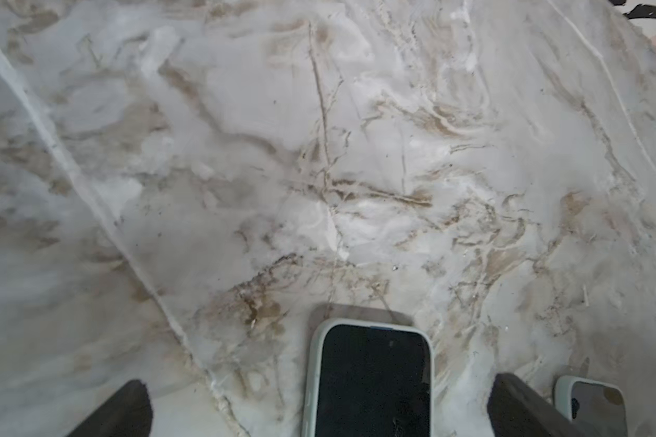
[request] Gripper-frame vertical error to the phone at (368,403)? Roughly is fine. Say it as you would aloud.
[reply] eight centimetres down
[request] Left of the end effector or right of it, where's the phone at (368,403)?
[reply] right
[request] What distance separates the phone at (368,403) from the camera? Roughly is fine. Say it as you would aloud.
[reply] eighteen centimetres
